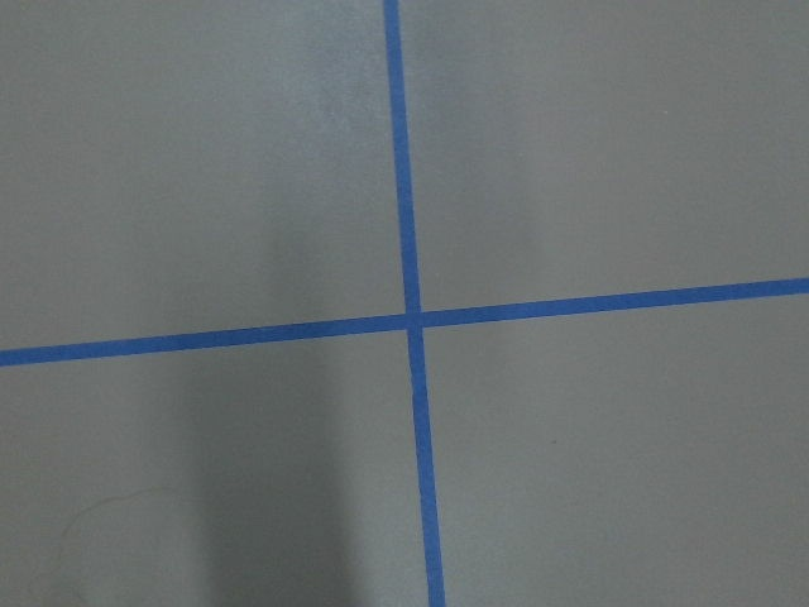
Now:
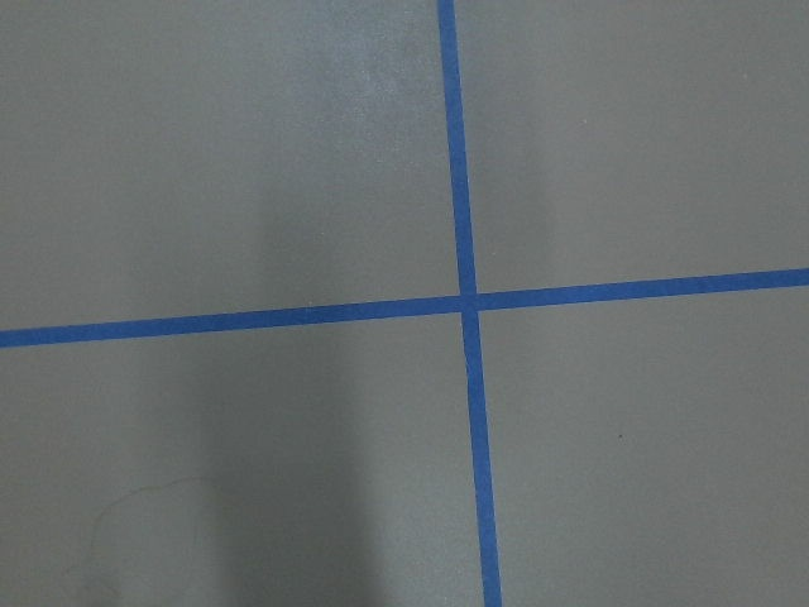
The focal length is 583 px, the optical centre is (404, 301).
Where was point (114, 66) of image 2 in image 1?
[11, 113]
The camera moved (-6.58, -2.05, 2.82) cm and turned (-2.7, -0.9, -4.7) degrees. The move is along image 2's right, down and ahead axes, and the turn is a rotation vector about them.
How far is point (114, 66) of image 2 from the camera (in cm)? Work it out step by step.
In image 1: (11, 113)
Lens distortion: small
Without the rotation = (11, 113) rotated by (2.7, 0.9, 4.7) degrees = (35, 53)
Disparity in x = 35 - 114 = -79 px
Pixels from centre = 35 - 404 = -369 px
Depth = (focal length * move right - pixels from centre * move ahead) / disparity = (583 * (-6.58) - (-369) * 2.82) / (-79) = (-3836.14 - (-1040.58)) / (-79) = -2795.56 / (-79) = 35.4 cm
